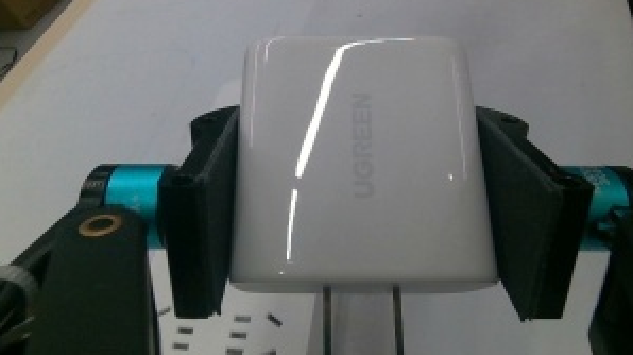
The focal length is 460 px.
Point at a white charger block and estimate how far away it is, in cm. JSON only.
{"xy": [360, 211], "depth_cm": 8.8}
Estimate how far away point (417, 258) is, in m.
0.09
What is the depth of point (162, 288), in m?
0.21
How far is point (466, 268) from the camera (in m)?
0.09
